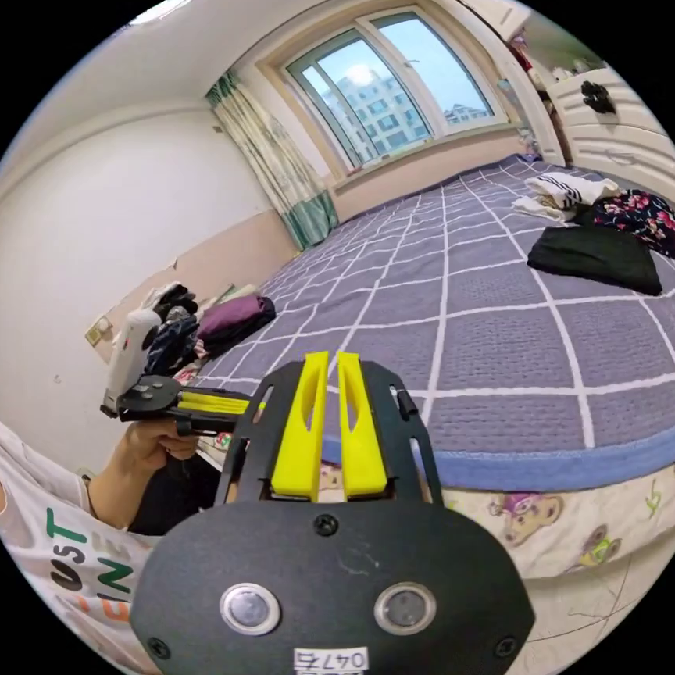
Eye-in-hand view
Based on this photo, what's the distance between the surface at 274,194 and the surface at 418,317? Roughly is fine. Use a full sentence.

Measured in 3D, the distance from the surface at 274,194 to the surface at 418,317 is 197 centimeters.

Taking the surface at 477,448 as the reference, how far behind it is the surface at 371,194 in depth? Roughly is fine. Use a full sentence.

From the viewpoint, the surface at 371,194 is farther than the surface at 477,448 by approximately 150 centimeters.

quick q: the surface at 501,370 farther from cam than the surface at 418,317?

No.

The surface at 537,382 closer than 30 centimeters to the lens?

Yes.

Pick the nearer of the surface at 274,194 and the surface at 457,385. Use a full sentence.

Between the surface at 274,194 and the surface at 457,385, the lens is nearest to the surface at 457,385.

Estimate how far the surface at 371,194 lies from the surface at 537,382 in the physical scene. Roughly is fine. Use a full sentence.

Taking depth into account, the surface at 537,382 and the surface at 371,194 are 196 centimeters apart.

